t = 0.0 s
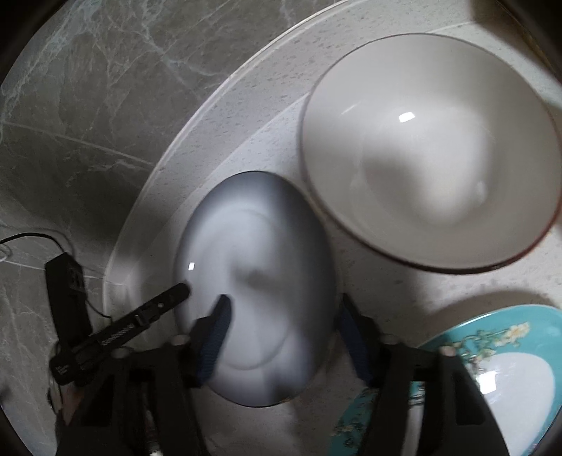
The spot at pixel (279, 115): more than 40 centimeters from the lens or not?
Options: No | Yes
No
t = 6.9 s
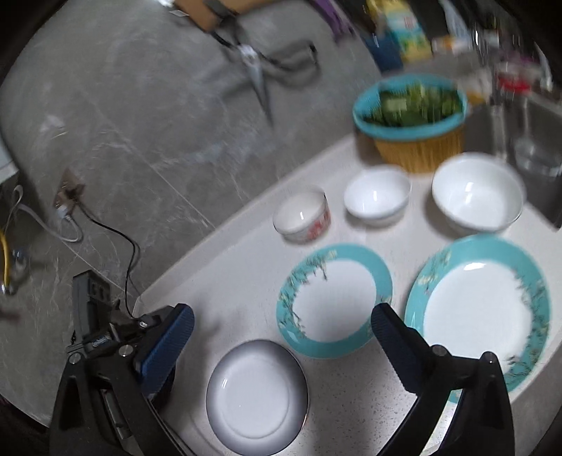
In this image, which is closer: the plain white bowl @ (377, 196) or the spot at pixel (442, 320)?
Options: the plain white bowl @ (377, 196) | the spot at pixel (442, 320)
the spot at pixel (442, 320)
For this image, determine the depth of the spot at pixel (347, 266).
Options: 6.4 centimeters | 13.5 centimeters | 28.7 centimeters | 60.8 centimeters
28.7 centimeters
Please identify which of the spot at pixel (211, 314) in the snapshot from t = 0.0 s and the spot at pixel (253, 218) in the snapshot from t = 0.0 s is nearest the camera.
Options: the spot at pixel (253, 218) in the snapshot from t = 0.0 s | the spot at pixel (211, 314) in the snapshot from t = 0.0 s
the spot at pixel (211, 314) in the snapshot from t = 0.0 s
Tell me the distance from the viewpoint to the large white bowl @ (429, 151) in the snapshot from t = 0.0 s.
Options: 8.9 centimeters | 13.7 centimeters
8.9 centimeters
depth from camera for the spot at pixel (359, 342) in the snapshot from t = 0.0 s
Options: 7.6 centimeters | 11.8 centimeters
7.6 centimeters
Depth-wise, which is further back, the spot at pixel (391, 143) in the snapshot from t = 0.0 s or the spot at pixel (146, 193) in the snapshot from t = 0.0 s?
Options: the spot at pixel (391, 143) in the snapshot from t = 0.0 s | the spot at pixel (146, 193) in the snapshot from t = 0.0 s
the spot at pixel (146, 193) in the snapshot from t = 0.0 s
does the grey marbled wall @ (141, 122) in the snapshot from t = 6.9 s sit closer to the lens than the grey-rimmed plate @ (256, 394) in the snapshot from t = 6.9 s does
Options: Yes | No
No
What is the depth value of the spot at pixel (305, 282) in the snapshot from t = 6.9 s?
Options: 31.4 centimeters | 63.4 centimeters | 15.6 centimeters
31.4 centimeters
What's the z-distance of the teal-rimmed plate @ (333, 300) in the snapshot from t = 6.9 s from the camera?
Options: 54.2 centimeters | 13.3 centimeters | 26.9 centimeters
26.9 centimeters
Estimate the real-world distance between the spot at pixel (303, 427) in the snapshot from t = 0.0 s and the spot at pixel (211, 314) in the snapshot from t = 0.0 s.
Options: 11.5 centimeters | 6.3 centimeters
11.5 centimeters
